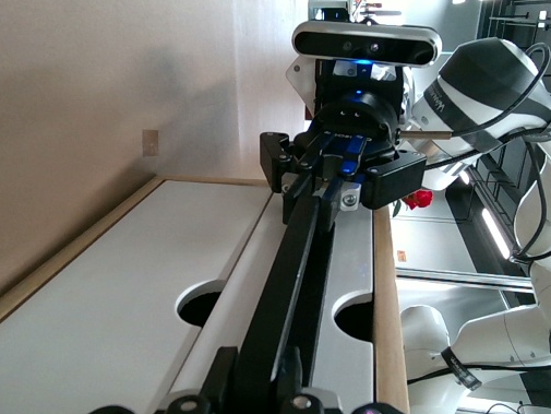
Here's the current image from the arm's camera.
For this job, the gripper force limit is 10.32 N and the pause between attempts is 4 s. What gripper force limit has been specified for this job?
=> The specified gripper force limit is 10.32 N.
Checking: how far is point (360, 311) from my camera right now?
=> approx. 218 millimeters
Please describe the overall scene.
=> A black gripper mechanism with a camera mounted on it extends across the view in front of white panels that have rounded cutouts and wood-coloured edges. White robot arm sections with black cables are visible on the right, and a plain beige surface fills much of the left side.
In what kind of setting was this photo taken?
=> The photo was taken in an indoor workspace containing robotic equipment.
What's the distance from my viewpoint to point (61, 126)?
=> approx. 258 millimeters
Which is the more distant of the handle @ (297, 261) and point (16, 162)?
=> point (16, 162)
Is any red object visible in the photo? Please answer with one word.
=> Yes
